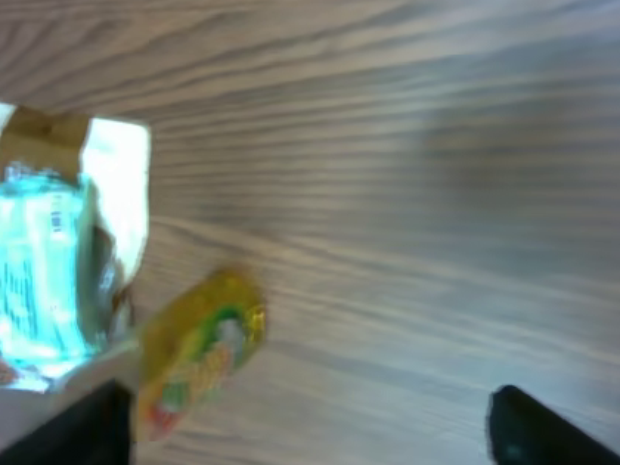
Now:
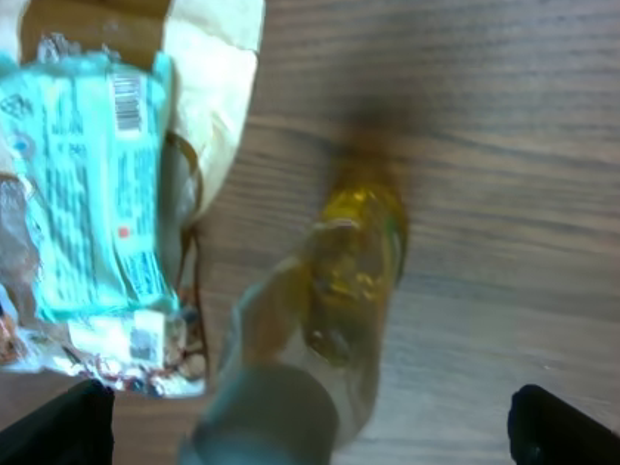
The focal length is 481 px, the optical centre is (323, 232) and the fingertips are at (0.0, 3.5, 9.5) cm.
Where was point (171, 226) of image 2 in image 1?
[94, 300]
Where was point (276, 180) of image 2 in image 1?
[173, 263]
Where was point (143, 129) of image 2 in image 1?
[66, 233]
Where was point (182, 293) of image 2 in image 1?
[113, 343]
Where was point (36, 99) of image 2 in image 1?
out of view
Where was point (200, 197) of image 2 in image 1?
[120, 274]
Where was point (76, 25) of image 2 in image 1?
[28, 154]
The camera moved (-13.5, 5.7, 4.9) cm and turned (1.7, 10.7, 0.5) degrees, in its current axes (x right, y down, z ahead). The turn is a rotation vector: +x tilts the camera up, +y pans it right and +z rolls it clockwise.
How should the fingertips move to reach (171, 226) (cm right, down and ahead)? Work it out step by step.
In image 1: (94, 300)
Lens distortion: small
With the camera's turn undone = (94, 300) rotated by (-1.7, -10.7, -0.5) degrees = (-29, 326)
Parallax in x = -29 - 171 = -200 px
Pixels from centre = -29 - 323 = -352 px
Depth = (focal length * move right - pixels from centre * move ahead) / parallax = (481 * (-13.5) - (-352) * 4.9) / (-200) = (-6493.5 - (-1724.8)) / (-200) = -4768.7 / (-200) = 23.8 cm
Right of the camera = (x - centre x) * depth / focal length = (171 - 323) * 23.8 / 481 = -7.5 cm
Down from the camera = (y - centre y) * depth / focal length = (226 - 232) * 23.8 / 481 = -0.3 cm
From the fingertips = (right, down, depth) - fingertips = (-7.5, -0.3, 23.8) - (0.0, 3.5, 9.5) = (-7.5, -3.8, 14.3) cm
Between the fingers? no
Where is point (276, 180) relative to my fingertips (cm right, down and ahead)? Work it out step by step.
In image 1: (173, 263)
Lens distortion: small
With the camera's turn undone = (173, 263) rotated by (-1.7, -10.7, -0.5) degrees = (67, 282)
Parallax in x = 67 - 276 = -209 px
Pixels from centre = 67 - 323 = -256 px
Depth = (focal length * move right - pixels from centre * move ahead) / parallax = (481 * (-13.5) - (-256) * 4.9) / (-209) = (-6493.5 - (-1254.4)) / (-209) = -5239.1 / (-209) = 25.1 cm
Right of the camera = (x - centre x) * depth / focal length = (276 - 323) * 25.1 / 481 = -2.5 cm
Down from the camera = (y - centre y) * depth / focal length = (180 - 232) * 25.1 / 481 = -2.7 cm
From the fingertips = (right, down, depth) - fingertips = (-2.5, -2.7, 25.1) - (0.0, 3.5, 9.5) = (-2.5, -6.2, 15.6) cm
Between the fingers? no
